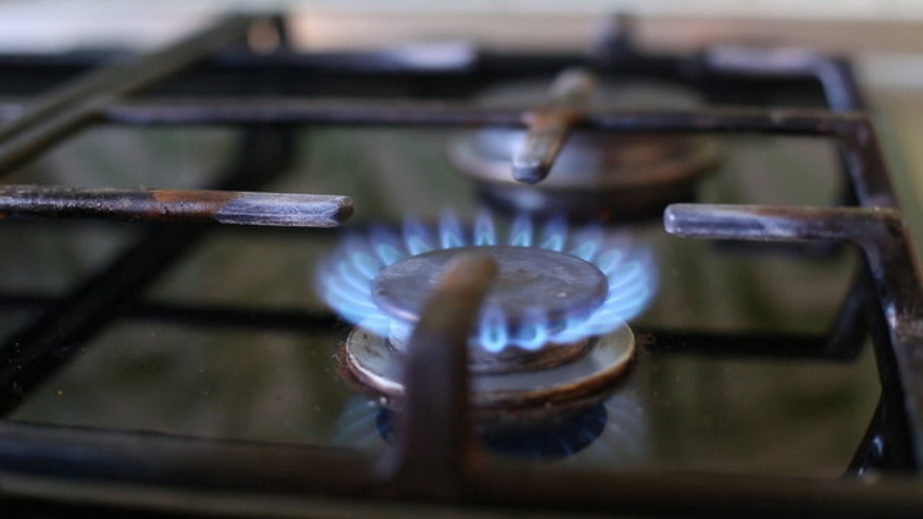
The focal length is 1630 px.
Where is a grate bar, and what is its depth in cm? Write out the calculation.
Location: (440, 387)
Endpoints: (420, 493), (463, 257)
Apparent span = sqrt((463 - 420)^2 + (493 - 257)^2) = 240 px
Physical span: about 6.0 cm
Distance = focal length * physical span / apparent span = 1630 * 6.0 / 240 = 40.8 cm
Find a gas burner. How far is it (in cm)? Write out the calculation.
Location: (518, 315)
Endpoints: (325, 297), (639, 312)
Apparent span = sqrt((639 - 325)^2 + (312 - 297)^2) = 314 px
Physical span: about 9.4 cm
Distance = focal length * physical span / apparent span = 1630 * 9.4 / 314 = 48.8 cm
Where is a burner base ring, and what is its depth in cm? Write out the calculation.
Location: (502, 385)
Endpoints: (346, 368), (617, 376)
Apparent span = sqrt((617 - 346)^2 + (376 - 368)^2) = 271 px
Physical span: about 7.9 cm
Distance = focal length * physical span / apparent span = 1630 * 7.9 / 271 = 47.5 cm
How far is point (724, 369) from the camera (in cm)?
49.7
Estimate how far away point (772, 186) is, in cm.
65.8
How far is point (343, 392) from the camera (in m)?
0.482
